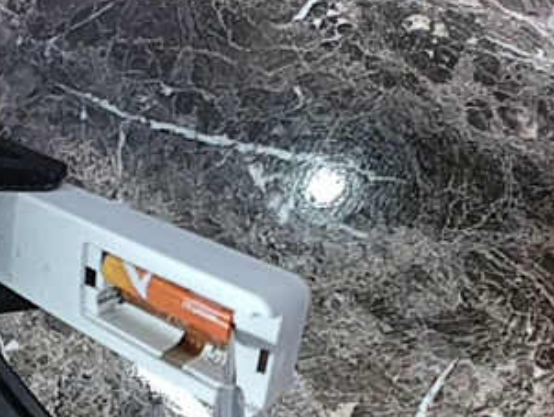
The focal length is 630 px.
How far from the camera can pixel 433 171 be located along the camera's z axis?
12.86 inches

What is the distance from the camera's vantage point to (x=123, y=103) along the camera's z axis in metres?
0.424

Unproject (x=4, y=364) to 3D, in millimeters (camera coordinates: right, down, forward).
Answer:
(-190, 109, 402)

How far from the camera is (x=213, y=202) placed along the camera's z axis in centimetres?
37.2

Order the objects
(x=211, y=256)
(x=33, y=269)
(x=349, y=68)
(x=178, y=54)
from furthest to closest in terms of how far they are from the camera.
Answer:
(x=178, y=54) → (x=349, y=68) → (x=33, y=269) → (x=211, y=256)

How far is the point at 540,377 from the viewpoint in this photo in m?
0.277

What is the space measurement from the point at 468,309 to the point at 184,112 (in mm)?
215

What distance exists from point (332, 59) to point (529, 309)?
0.182 m

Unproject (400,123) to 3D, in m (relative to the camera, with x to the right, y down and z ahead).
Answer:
(0.068, -0.047, 0.342)

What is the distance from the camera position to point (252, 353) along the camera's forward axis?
14.8 cm

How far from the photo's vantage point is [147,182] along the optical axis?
39.6cm

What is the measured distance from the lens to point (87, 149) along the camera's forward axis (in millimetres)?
425

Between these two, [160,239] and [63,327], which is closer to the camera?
[160,239]

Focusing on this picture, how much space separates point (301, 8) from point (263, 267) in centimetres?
27.4

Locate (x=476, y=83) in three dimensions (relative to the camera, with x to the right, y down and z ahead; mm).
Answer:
(110, -69, 331)

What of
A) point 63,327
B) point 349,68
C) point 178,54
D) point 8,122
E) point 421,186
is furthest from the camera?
point 8,122

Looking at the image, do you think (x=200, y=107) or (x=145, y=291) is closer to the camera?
(x=145, y=291)

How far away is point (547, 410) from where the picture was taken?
271mm

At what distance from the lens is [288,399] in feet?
1.053

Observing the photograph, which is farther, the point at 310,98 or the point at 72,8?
the point at 72,8

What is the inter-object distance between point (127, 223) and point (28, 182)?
0.037m

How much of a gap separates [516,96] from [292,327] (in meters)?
0.230

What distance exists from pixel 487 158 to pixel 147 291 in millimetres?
219
